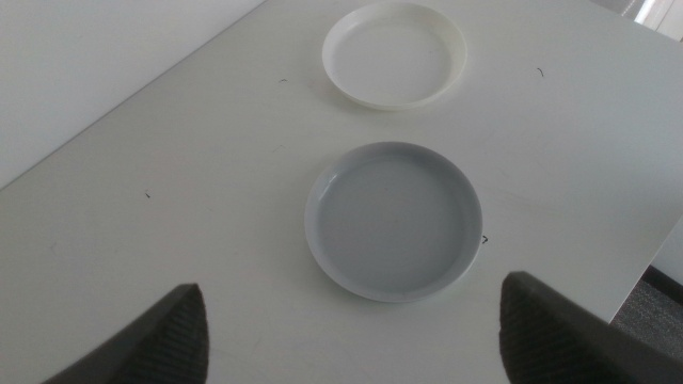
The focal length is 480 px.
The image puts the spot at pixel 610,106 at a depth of 581 millimetres.
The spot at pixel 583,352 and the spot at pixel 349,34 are 682 millimetres apart.
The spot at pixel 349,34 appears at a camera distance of 714 millimetres.
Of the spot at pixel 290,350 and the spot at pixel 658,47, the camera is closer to the spot at pixel 290,350.
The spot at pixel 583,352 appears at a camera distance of 84 millimetres.
